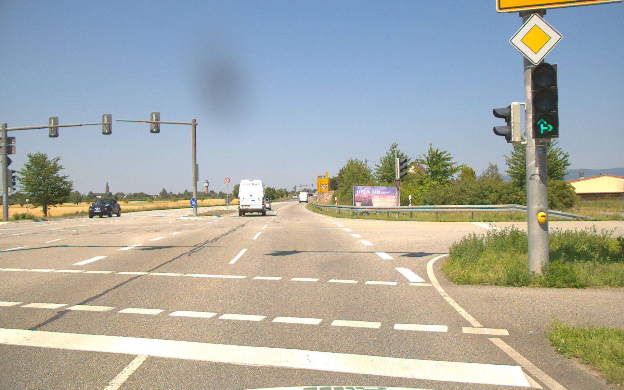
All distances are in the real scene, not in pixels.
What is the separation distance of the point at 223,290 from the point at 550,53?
643 cm

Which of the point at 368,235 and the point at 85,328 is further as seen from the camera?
the point at 368,235

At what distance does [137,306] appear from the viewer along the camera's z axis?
7122 mm

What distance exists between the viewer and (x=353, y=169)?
7558 cm

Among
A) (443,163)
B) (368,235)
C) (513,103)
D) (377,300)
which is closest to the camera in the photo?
(377,300)

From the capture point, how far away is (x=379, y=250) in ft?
44.9

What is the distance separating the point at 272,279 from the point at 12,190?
42.1 m

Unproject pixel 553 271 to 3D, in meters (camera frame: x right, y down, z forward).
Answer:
(3.88, 1.24, 8.60)

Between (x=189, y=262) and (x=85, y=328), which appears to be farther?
(x=189, y=262)

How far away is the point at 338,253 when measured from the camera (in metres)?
12.9

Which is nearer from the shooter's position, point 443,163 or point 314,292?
point 314,292

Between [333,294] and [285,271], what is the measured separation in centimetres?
247

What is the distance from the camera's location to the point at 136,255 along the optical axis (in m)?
13.0

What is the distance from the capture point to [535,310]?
674 centimetres

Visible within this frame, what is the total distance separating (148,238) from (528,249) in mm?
12613

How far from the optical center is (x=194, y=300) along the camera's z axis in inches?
293

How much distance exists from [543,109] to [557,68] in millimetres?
627

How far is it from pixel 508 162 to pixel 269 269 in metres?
34.6

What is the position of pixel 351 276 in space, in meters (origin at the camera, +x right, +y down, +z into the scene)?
(0.63, 1.46, 9.47)

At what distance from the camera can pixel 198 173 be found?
36.0 metres

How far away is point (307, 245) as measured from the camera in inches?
592

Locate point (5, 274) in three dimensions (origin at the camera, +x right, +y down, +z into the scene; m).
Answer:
(-6.04, 1.53, 10.16)

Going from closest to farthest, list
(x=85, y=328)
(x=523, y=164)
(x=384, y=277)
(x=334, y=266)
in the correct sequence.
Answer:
(x=85, y=328) → (x=384, y=277) → (x=334, y=266) → (x=523, y=164)
